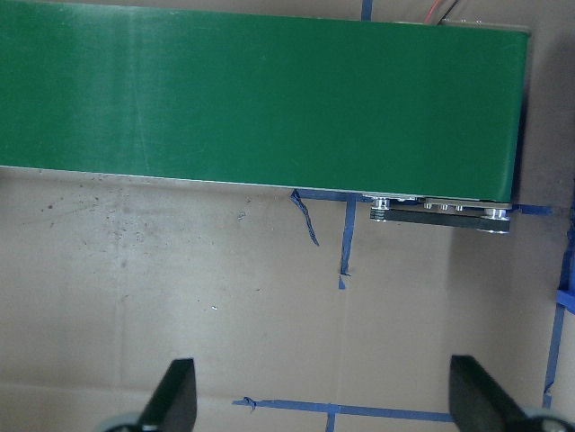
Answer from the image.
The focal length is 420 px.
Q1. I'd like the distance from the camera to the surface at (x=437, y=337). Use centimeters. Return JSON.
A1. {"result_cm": 46.3}

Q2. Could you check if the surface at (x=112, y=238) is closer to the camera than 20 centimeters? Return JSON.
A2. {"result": false}

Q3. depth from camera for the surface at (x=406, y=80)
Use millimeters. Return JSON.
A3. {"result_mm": 370}

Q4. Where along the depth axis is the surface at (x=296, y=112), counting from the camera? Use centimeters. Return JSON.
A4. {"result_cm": 37.5}

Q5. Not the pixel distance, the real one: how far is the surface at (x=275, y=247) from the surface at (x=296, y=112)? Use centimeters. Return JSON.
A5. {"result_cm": 15.4}

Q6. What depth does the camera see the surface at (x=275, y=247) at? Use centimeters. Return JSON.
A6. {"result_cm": 45.9}

